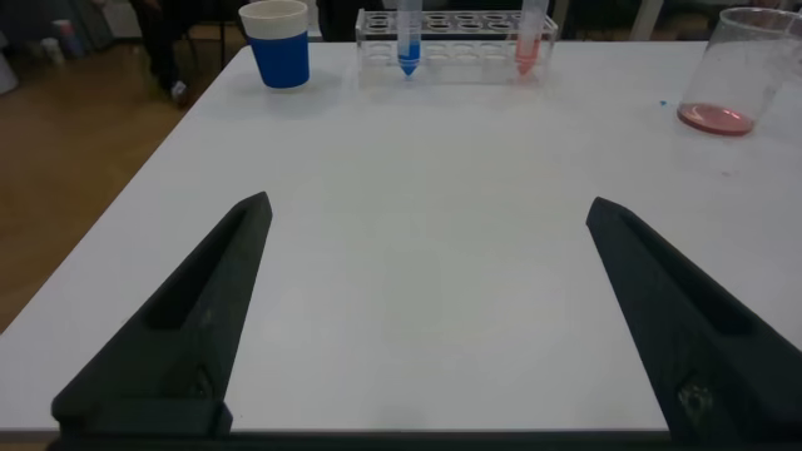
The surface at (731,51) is 3.3 inches above the table.
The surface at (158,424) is 5.9 inches above the table.
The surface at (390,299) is 0.0 inches above the table.
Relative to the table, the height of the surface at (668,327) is 5.6 inches.
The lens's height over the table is 8.7 inches.
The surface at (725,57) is 3.0 inches above the table.
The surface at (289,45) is 2.3 inches above the table.
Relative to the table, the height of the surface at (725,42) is 3.5 inches.
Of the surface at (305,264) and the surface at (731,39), the surface at (731,39) is higher.
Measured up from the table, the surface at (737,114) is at 1.1 inches.
